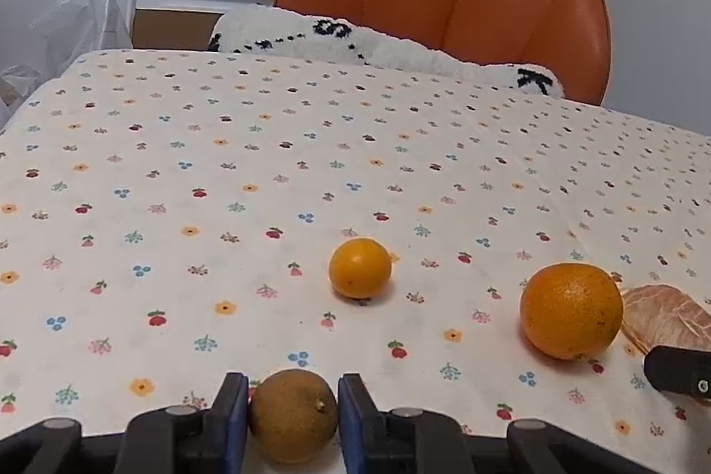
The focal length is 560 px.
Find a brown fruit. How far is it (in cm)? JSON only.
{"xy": [293, 414], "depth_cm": 14.3}
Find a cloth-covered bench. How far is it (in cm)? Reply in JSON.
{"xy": [152, 203], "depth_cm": 25.7}
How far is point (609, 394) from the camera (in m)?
0.20
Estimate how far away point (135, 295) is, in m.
0.21
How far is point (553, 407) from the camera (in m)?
0.19
